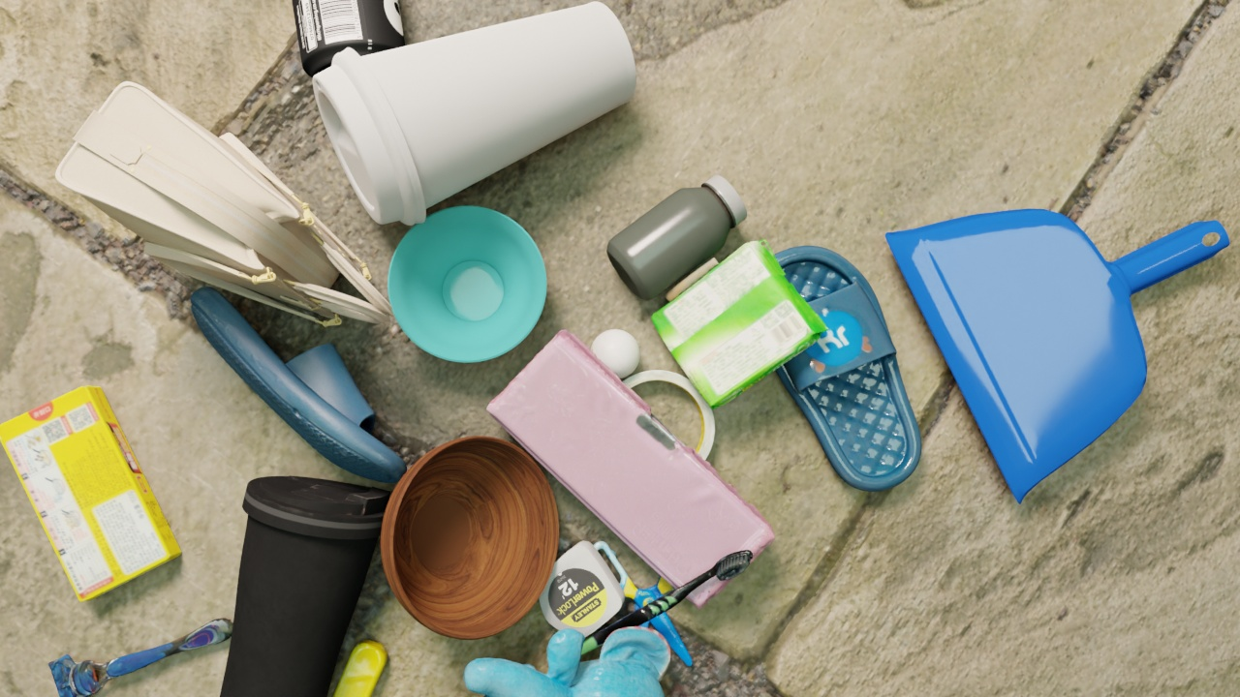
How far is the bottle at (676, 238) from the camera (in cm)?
71.4
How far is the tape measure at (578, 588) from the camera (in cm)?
70.7
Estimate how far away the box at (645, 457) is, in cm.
69.4
